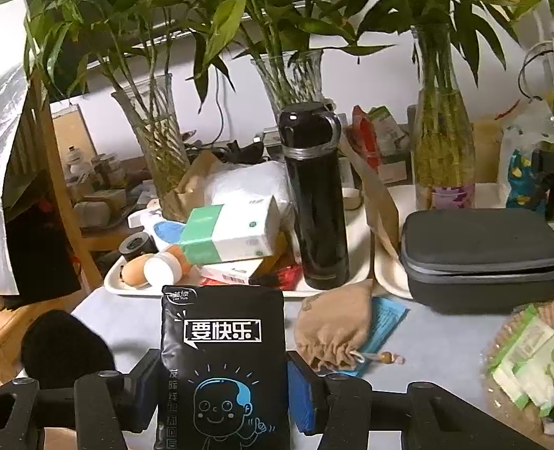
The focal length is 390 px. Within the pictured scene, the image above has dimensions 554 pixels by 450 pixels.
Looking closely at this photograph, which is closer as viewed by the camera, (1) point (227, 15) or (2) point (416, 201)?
(1) point (227, 15)

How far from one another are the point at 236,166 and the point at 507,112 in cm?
74.8

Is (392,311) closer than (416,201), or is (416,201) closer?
(392,311)

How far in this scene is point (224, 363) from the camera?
114 millimetres

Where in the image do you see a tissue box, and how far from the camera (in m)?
(229, 233), 0.529 m

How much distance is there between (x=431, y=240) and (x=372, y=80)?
0.710 meters

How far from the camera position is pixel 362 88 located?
1028 mm

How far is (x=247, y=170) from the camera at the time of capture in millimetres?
704

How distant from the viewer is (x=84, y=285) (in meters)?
0.864

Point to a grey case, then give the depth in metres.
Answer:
(483,248), 0.404 metres

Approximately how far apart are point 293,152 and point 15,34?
1314 mm

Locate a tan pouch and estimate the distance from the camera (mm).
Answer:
(333,326), 425 mm

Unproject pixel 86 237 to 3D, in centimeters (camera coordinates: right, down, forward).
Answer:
(-52.0, 2.7, 98.4)

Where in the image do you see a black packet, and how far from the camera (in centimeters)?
(224, 363), 11.4 centimeters

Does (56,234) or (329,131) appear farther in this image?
(56,234)

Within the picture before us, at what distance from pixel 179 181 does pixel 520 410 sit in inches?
24.87

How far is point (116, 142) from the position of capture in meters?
1.315

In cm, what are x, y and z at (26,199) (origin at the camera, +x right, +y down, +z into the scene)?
(-55.5, -7.1, 74.3)

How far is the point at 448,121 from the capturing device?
1.751 feet

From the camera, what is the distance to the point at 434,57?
0.503m

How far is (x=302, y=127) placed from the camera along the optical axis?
0.418m

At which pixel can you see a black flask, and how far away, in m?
(314, 196), 0.460 m
